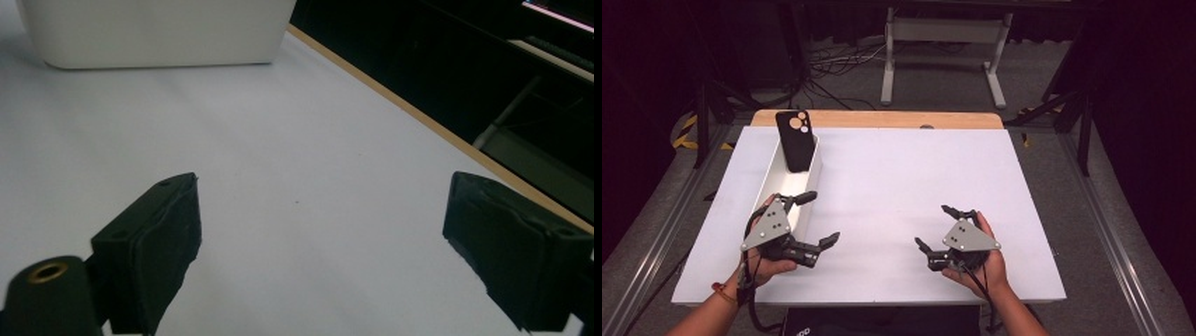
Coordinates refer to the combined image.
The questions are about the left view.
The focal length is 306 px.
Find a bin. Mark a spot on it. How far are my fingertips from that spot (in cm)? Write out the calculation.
Where the fingertips would meet: at (320, 185), depth ~ 11.2 cm
Bin: at (153, 35), depth ~ 29.8 cm
Ahead = object depth - fingertip depth = 29.8 - 11.2 = 18.6 cm
Right of the fingertips ~ -15.0 cm
Down from the fingertips ~ -13.7 cm
Total distance = sqrt(ahead**2 + right**2 + down**2) = sqrt(18.6**2 + (-15.0)**2 + (-13.7)**2) = 27.5 cm
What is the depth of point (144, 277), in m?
0.060
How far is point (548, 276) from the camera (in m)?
0.064
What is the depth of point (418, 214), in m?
0.282
